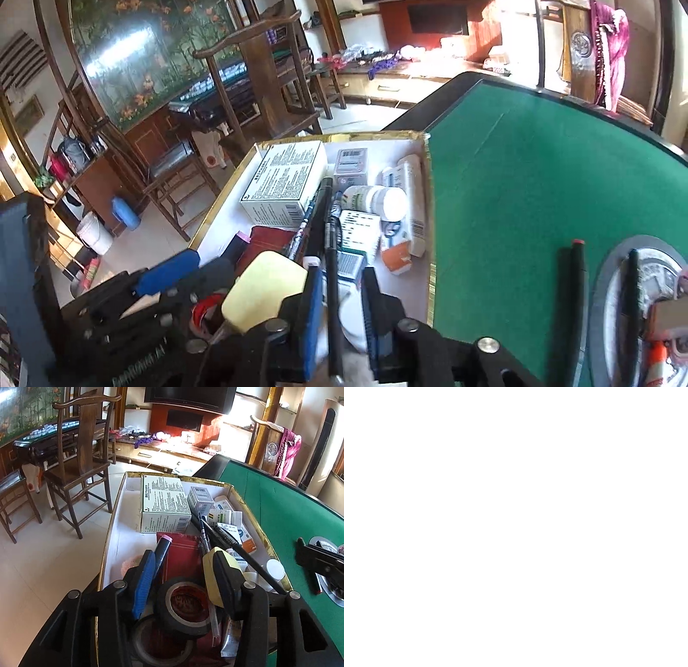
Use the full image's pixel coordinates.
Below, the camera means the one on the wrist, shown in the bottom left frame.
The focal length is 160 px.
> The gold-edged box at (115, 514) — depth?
20.9 cm
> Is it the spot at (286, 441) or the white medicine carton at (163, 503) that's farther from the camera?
The spot at (286, 441)
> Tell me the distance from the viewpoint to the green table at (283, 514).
36.5 cm
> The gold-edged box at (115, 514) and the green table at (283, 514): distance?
41.8 cm
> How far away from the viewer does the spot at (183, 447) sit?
195.9 cm
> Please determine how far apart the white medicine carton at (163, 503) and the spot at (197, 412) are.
216.6 cm
